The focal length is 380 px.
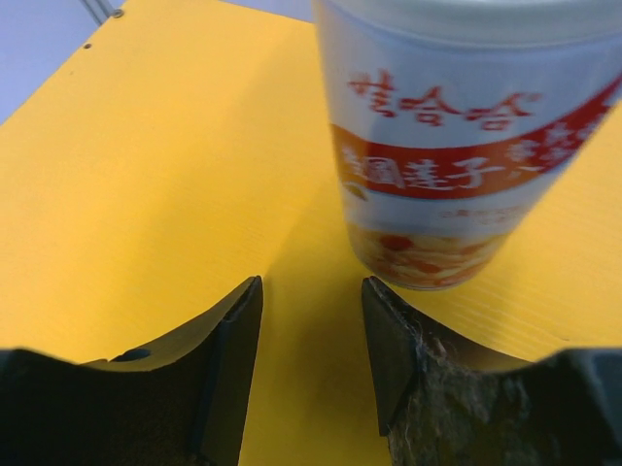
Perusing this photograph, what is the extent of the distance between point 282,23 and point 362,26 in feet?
0.656

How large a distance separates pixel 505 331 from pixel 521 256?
3.1cm

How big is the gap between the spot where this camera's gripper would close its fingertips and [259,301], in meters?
0.022

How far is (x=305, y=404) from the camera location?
14.1 centimetres

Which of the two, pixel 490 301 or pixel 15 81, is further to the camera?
pixel 15 81

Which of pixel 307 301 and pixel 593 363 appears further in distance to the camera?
pixel 307 301

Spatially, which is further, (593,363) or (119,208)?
(119,208)

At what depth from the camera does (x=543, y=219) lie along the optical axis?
6.11 inches

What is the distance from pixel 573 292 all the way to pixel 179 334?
14.0cm

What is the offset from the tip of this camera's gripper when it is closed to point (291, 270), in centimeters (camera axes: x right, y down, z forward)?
(-0.9, -0.4, 1.4)

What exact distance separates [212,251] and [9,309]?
0.097m

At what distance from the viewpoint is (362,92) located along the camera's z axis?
0.213ft

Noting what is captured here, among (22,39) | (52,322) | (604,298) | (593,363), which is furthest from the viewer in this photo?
(22,39)

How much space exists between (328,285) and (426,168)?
9.2 centimetres

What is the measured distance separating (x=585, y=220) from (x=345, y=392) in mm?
118

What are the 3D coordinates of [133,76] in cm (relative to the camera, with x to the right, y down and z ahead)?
(-10.8, -9.6, 22.4)

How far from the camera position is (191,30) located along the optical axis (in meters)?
0.235

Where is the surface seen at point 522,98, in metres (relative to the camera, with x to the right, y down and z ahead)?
(0.030, -0.020, 0.055)

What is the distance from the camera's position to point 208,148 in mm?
194

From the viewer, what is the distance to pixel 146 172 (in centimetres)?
19.3

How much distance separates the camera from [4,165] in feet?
0.687

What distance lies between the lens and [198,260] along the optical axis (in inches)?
6.70

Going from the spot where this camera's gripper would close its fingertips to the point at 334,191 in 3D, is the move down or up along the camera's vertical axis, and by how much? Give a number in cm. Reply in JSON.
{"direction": "up", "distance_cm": 3.9}

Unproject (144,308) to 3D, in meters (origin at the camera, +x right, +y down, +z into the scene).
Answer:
(-0.073, 0.031, 0.163)

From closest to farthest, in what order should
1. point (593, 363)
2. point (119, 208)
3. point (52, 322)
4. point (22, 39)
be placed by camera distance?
point (593, 363), point (52, 322), point (119, 208), point (22, 39)

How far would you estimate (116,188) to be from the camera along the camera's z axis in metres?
0.192

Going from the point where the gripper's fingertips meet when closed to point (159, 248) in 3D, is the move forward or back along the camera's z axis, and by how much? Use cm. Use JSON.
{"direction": "forward", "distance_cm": 2.5}
